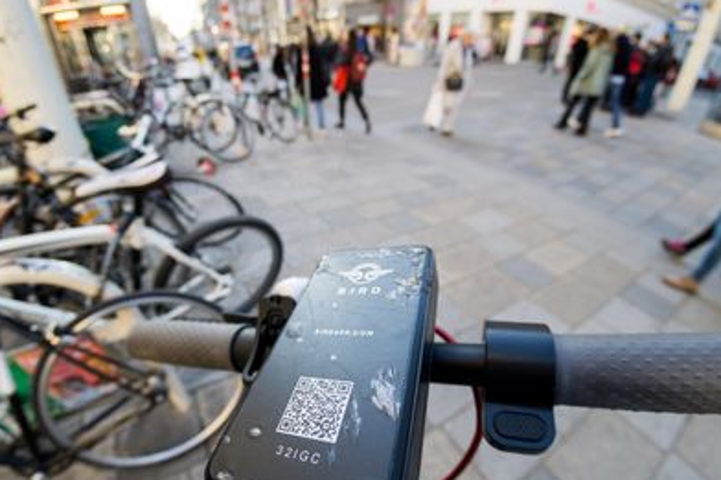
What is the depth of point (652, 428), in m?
2.141
